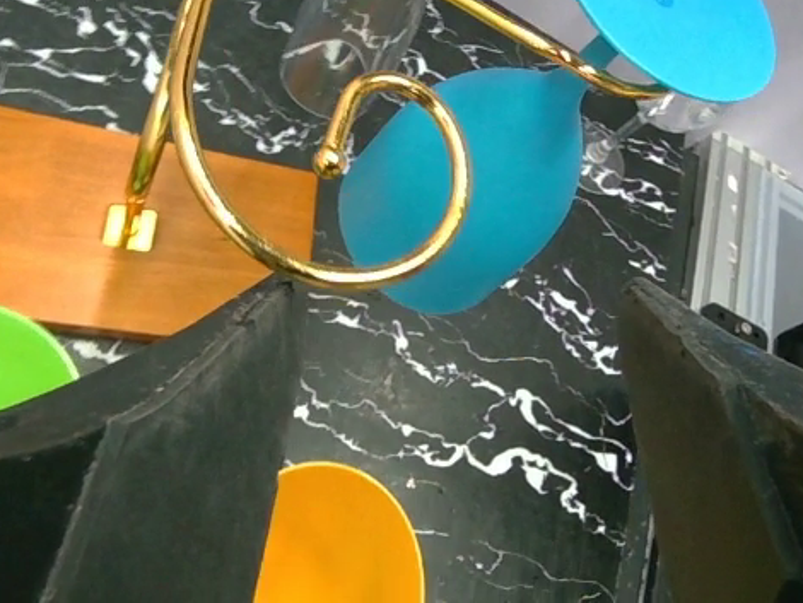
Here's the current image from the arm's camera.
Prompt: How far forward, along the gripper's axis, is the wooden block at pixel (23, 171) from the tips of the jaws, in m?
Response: 0.191 metres forward.

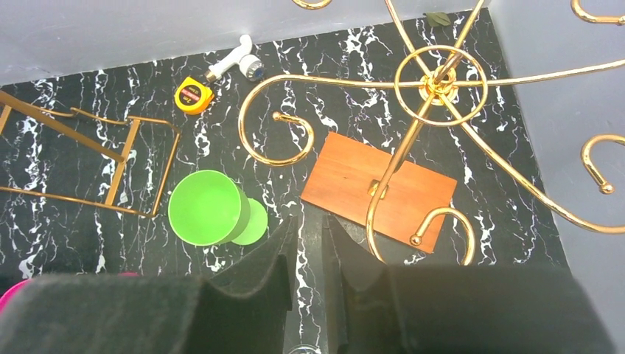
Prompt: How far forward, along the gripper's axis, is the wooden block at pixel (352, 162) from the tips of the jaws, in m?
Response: 0.262 metres forward.

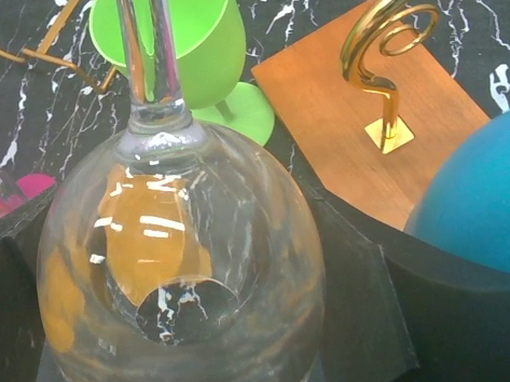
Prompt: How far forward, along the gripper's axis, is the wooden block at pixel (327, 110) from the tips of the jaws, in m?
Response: 0.159 metres forward.

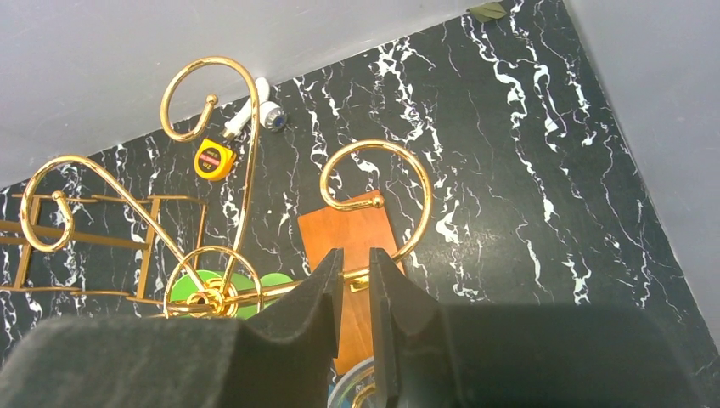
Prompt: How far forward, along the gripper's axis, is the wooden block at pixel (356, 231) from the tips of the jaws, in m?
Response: 0.208 metres forward.

